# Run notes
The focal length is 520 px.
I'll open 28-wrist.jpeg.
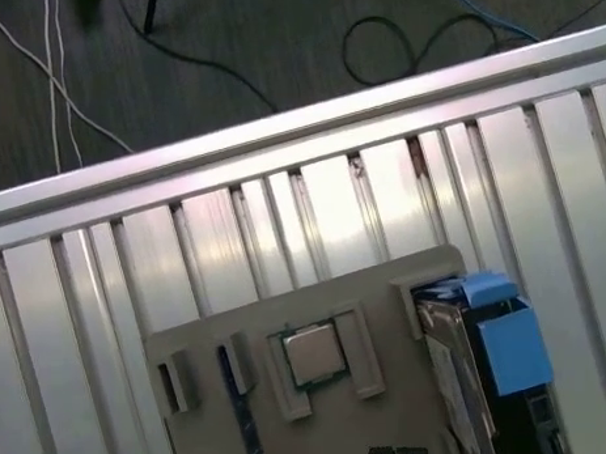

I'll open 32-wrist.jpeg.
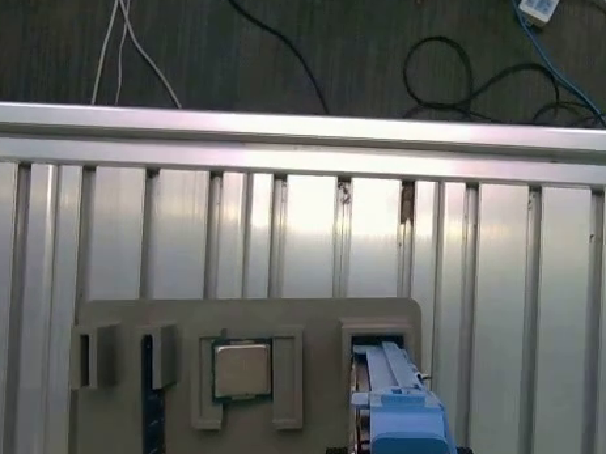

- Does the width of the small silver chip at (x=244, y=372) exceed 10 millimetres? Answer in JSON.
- {"answer": true}
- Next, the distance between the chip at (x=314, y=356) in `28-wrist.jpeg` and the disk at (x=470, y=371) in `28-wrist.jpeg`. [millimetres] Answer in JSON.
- {"answer_mm": 145}
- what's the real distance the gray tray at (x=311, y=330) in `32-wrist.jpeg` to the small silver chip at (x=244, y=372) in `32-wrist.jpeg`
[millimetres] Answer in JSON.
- {"answer_mm": 46}
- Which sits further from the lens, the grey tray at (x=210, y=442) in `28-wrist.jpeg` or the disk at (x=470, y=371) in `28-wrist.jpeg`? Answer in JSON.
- {"answer": "grey tray"}
